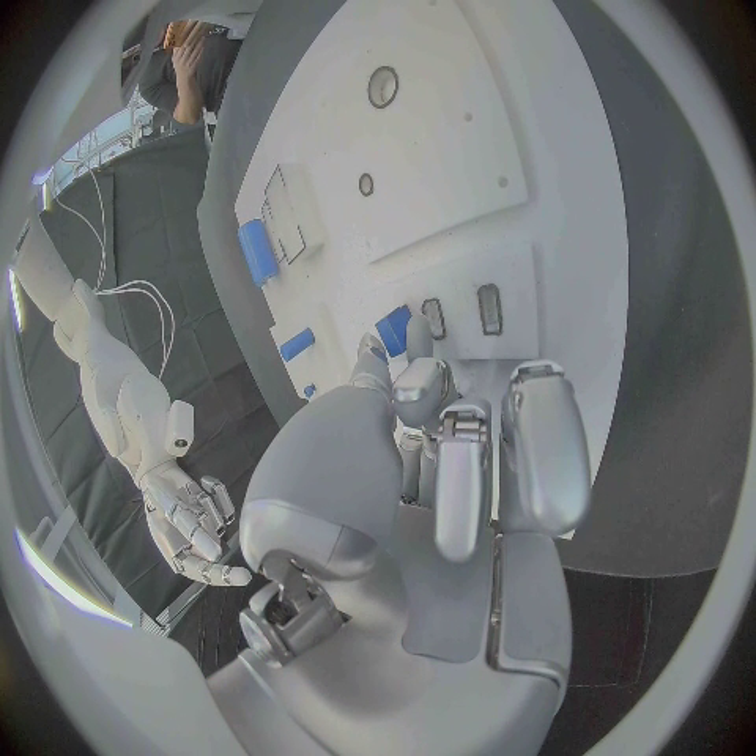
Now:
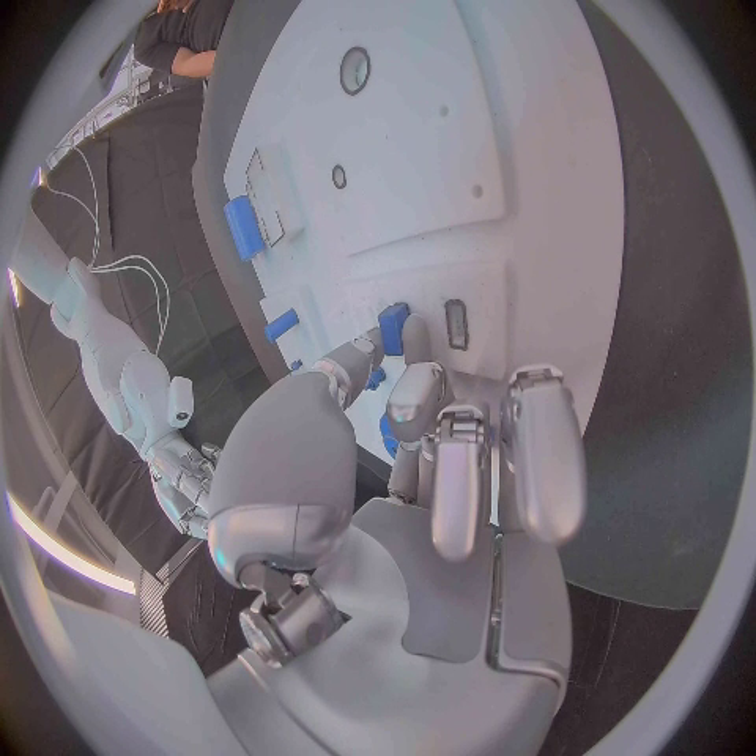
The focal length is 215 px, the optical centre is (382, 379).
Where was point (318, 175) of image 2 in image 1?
[343, 186]
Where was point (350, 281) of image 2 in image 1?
[374, 289]
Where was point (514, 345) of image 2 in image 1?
[544, 324]
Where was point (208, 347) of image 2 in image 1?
[212, 386]
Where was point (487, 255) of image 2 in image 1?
[513, 241]
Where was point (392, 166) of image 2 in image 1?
[421, 167]
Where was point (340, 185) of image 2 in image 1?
[367, 192]
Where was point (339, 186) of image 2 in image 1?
[366, 194]
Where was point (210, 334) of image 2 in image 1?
[213, 373]
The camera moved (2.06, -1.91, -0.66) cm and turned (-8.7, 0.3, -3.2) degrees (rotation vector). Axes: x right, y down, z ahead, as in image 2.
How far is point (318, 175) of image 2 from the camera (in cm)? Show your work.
Match in image 1: (343, 186)
Lens distortion: too large to triangulate
Estimated depth ≈ 11.5 cm
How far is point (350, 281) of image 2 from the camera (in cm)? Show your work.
Match in image 1: (374, 289)
Lens distortion: too large to triangulate
Estimated depth ≈ 15.3 cm
